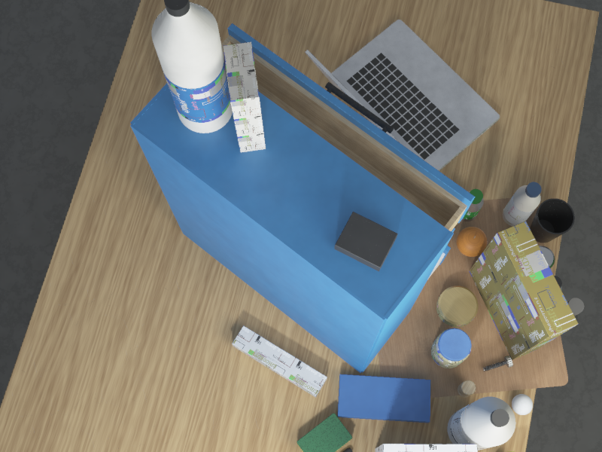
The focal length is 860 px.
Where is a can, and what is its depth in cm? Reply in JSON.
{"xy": [457, 306], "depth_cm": 182.1}
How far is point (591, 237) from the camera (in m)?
2.761
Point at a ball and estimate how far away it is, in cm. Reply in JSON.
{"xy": [521, 404], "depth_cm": 175.3}
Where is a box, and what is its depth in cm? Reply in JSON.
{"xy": [521, 291], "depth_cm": 159.5}
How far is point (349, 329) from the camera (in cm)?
149.4
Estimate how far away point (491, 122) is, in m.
1.970
